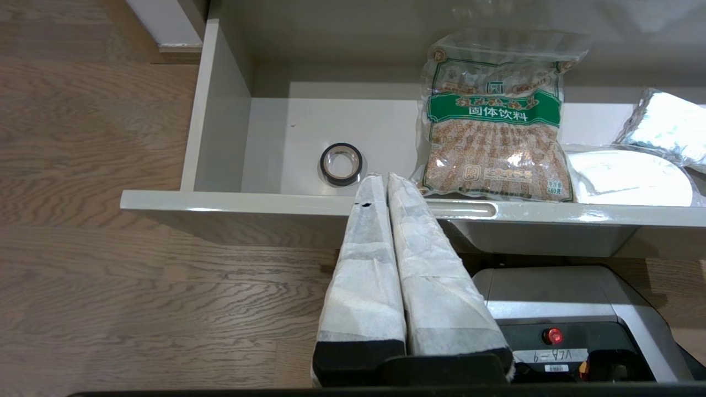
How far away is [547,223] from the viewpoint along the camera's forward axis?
0.322 meters

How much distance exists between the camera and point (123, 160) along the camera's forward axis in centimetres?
99.8

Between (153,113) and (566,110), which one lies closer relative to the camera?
(566,110)

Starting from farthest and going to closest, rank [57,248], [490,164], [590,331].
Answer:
1. [57,248]
2. [590,331]
3. [490,164]

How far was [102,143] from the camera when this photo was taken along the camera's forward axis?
1.014 metres

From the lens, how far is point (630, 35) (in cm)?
50.2

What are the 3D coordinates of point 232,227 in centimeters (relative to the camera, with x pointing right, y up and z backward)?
(-13.0, -2.7, -39.8)

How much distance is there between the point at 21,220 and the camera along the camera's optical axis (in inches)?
37.85

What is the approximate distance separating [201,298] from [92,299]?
272 mm

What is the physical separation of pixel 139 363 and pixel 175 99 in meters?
0.705

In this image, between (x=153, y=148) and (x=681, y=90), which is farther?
(x=153, y=148)

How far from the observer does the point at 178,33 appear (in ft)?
3.318

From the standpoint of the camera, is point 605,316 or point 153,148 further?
point 153,148

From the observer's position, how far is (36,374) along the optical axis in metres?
0.859

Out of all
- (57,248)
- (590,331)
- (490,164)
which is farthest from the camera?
(57,248)

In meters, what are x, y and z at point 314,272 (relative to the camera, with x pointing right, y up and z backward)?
(-0.090, -0.170, -0.897)

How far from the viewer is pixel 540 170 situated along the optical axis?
0.472 metres

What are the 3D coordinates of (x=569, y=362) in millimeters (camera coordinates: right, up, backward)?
(371, -271, -610)

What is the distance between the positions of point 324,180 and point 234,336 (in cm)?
52.6

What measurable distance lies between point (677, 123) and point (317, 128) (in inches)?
20.80

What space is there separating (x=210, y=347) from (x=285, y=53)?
2.239 feet

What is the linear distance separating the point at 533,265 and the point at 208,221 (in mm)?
571

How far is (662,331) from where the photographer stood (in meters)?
0.621
